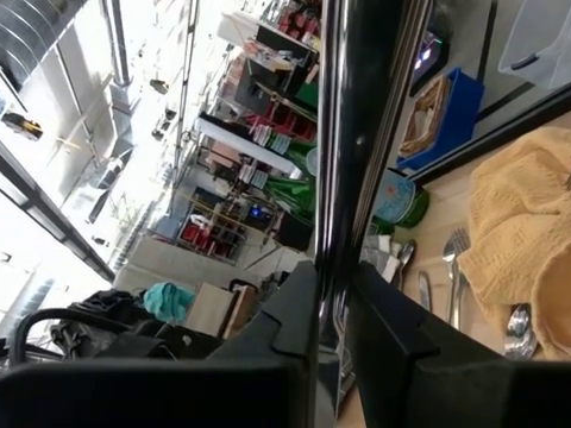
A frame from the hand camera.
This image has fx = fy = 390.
(1) What is the Euclidean distance between the spot at [444, 27] and the spot at [35, 83], in feet?
Solution: 12
(2) How far does the spot at [106, 200] lie from the point of view of this shot, in feet?
Solution: 15
(3) please estimate depth for the spot at [244, 37]
(in feet)
Solution: 13
(4) Would you say the spot at [444, 27] is behind the spot at [535, 159], depth-wise, from the camera's view? True or false?
Solution: true
(5) Need depth of the spot at [35, 83] from the camera. (in feet)
Solution: 11
(6) How far is the spot at [435, 92] from where the picture was taken, in feet?
Solution: 8
(7) Distance of the spot at [535, 159] relative to the spot at [106, 200], in feet?
Solution: 16
